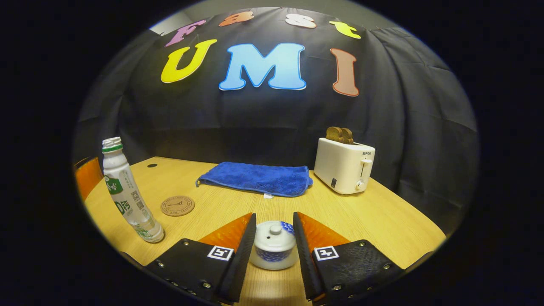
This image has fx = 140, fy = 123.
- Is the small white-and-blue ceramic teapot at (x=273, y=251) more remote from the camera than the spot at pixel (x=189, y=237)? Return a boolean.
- false
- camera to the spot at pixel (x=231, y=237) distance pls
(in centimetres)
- 9.1 centimetres.
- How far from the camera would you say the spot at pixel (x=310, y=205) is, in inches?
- The camera is 12.6 inches from the spot at pixel (x=310, y=205).
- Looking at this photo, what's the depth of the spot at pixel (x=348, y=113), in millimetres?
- The spot at pixel (x=348, y=113) sits about 582 millimetres away.
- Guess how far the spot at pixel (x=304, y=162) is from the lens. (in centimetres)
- Looks like 63.6 centimetres.
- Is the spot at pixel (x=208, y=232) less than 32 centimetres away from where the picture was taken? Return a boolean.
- true
